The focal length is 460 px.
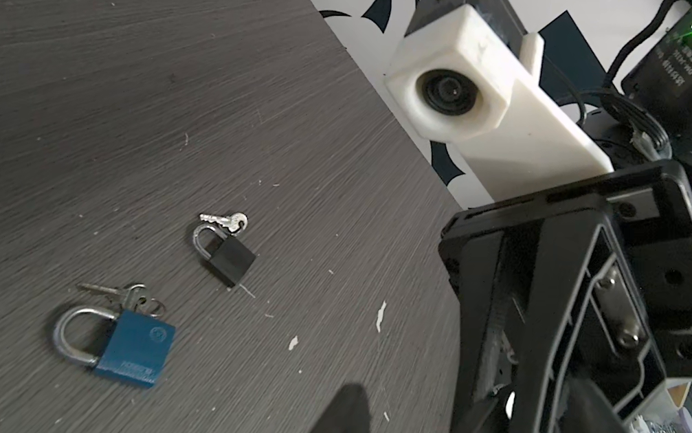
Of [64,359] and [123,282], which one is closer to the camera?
[64,359]

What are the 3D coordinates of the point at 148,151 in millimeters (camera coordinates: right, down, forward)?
(-152, -53, 422)

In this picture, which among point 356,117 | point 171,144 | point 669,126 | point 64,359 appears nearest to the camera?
point 669,126

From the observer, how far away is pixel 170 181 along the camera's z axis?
0.424 m

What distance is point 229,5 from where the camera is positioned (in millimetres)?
566

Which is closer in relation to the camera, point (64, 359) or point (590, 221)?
point (590, 221)

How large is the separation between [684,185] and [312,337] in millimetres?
360

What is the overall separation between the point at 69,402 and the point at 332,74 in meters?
0.448

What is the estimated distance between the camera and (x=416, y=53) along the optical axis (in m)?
0.134

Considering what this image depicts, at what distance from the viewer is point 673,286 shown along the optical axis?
14.0 cm

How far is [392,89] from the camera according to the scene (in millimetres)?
143

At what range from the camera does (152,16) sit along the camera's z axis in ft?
1.588

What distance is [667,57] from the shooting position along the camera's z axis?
0.576ft

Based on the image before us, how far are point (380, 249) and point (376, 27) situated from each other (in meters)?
0.366

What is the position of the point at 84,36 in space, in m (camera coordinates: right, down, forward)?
(-0.206, -0.142, 0.428)

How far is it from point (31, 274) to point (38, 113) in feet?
0.363

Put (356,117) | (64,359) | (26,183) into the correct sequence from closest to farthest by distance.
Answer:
(64,359) < (26,183) < (356,117)

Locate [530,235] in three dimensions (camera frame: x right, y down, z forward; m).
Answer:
(0.066, 0.006, 0.155)

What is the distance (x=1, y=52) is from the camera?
383 millimetres

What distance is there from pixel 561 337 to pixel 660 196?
0.058 meters

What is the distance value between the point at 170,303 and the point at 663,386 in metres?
0.328

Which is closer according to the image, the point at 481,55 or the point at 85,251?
the point at 481,55

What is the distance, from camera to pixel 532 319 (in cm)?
13.2
